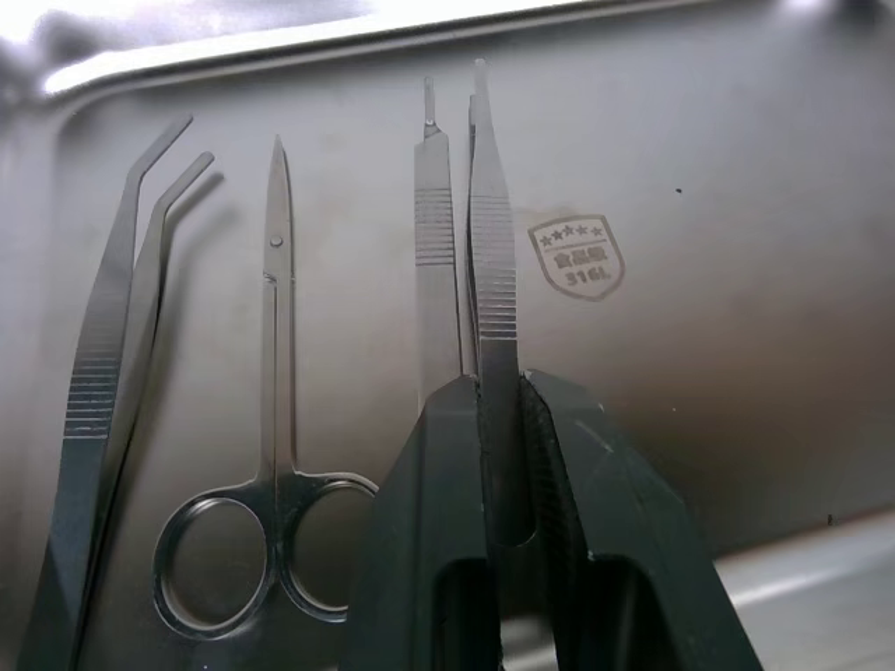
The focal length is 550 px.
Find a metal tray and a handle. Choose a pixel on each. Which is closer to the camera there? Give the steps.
Metal tray: at (725, 129), depth ≈ 14.8 cm
Handle: at (253, 496), depth ≈ 10.2 cm
Depths: 10.2 < 14.8
Closer: handle
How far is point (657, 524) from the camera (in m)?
0.063
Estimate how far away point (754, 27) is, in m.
0.166
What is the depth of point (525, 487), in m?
0.092
